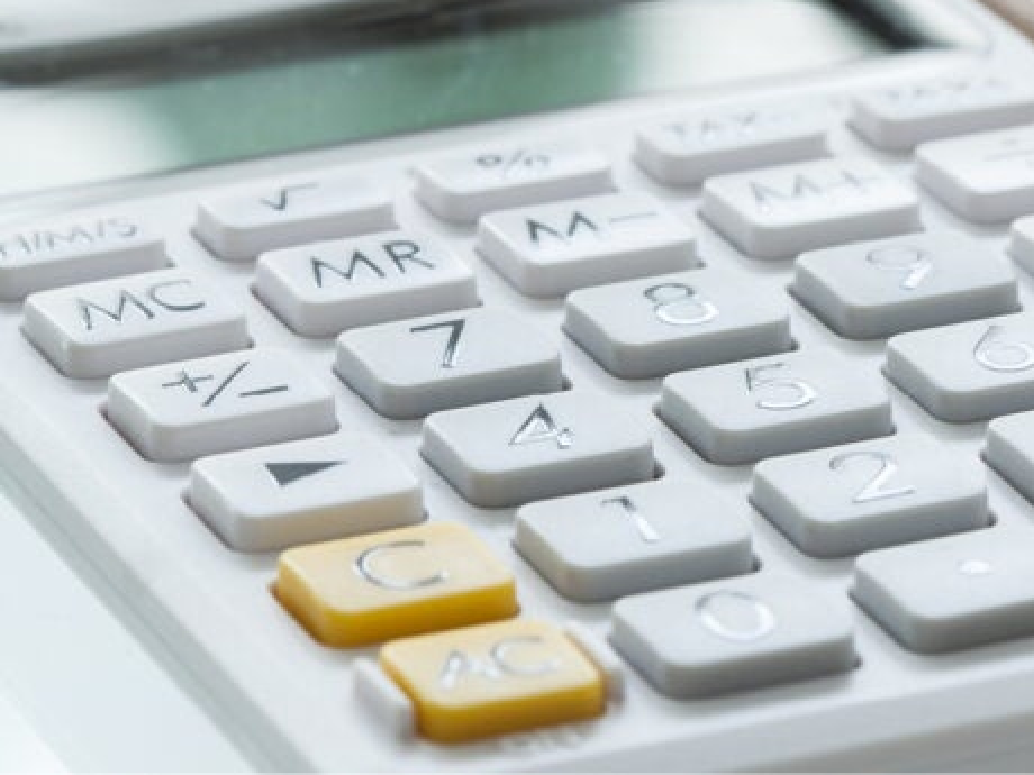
Question: depth from camera for the yellow c button at pixel (394, 585)
(in centimetres)
Answer: In this image, the depth of the yellow c button at pixel (394, 585) is roughly 25.1 cm.

Question: Depth estimate for the gray number button at pixel (733, 634), please. (in centimetres)
Answer: The estimated depth of the gray number button at pixel (733, 634) from the camera is 24.8 cm.

Question: Calculate the distance from the yellow c button at pixel (394, 585) to the gray number button at pixel (733, 634). (in centimetres)
Answer: The actual distance between the yellow c button at pixel (394, 585) and the gray number button at pixel (733, 634) is close to 1.8 cm.

